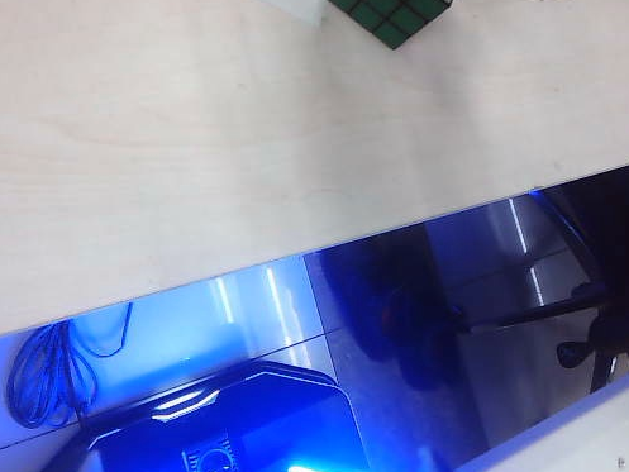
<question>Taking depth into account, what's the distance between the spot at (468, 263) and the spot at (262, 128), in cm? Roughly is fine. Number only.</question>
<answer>101</answer>
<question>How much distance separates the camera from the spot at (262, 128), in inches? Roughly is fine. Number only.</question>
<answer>13</answer>
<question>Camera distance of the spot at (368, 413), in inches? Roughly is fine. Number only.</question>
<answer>43</answer>
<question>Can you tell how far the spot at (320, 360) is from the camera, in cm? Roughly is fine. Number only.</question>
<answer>107</answer>
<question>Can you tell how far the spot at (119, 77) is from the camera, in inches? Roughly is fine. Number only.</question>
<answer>12</answer>
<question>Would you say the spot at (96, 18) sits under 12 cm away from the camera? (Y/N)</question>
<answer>N.</answer>
